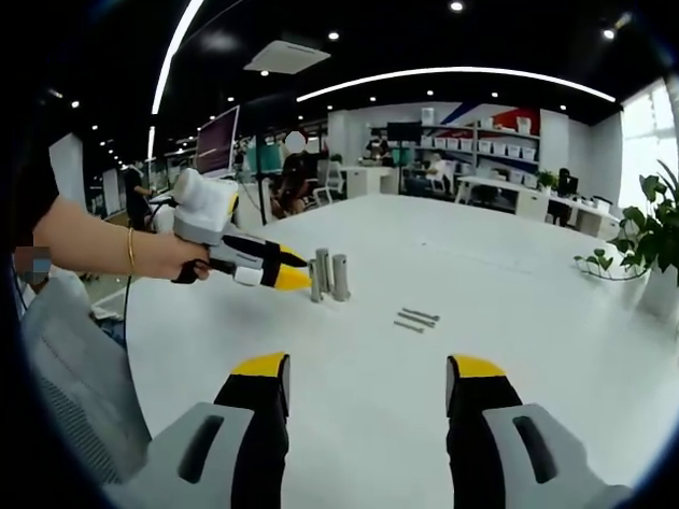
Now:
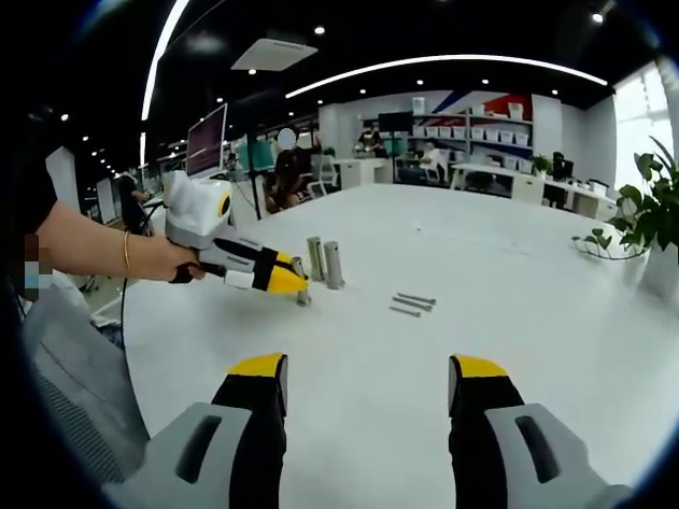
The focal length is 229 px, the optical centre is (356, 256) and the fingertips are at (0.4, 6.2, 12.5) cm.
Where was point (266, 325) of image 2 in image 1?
[270, 327]
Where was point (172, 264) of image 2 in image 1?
[179, 261]
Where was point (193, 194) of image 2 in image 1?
[207, 191]
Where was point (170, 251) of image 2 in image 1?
[178, 247]
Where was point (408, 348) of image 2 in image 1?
[410, 362]
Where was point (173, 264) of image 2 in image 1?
[180, 261]
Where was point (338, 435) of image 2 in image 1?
[339, 440]
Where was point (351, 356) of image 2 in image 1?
[354, 367]
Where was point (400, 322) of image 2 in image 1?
[404, 337]
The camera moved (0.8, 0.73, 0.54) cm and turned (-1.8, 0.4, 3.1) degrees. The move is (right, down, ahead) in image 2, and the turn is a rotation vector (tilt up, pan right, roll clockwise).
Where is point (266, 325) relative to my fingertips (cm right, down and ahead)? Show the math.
Same point in image 1: (270, 327)
Lens distortion: small
Without the rotation = (270, 327) rotated by (1.8, -0.4, -3.1) degrees = (273, 324)
Parallax in x = 273 - 266 = 7 px, too small to triangulate
Estimated depth ≈ 25.4 cm
Right of the camera ≈ -11.0 cm
Down from the camera ≈ 8.4 cm
Offset = (right, down, depth) - fingertips = (-11.0, 8.4, 25.4) - (0.4, 6.2, 12.5) = (-11.4, 2.2, 12.9) cm
Would the fingertips close on that exact spot? no
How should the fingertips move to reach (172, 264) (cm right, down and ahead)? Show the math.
Same point in image 1: (179, 261)
Lens distortion: too large to triangulate
Estimated depth ≈ 19.2 cm
Right of the camera ≈ -20.3 cm
Down from the camera ≈ 0.8 cm
Offset = (right, down, depth) - fingertips = (-20.3, 0.8, 19.2) - (0.4, 6.2, 12.5) = (-20.7, -5.4, 6.7) cm
Would the fingertips close on that exact spot? no
